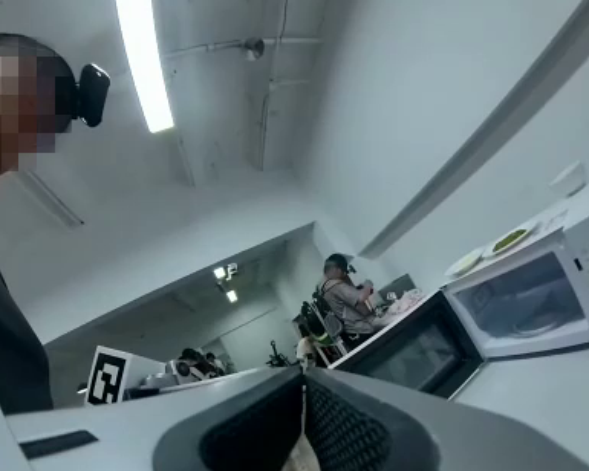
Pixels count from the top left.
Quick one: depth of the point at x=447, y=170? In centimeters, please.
Approx. 143.3 cm

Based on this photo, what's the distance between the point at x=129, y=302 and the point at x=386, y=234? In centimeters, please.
Approx. 281.7 cm

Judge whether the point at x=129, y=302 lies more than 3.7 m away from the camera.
No

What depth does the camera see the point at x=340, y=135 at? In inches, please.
Approx. 85.7 in

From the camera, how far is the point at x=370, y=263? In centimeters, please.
Approx. 266.8 cm

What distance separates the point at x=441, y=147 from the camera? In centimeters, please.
Approx. 132.9 cm

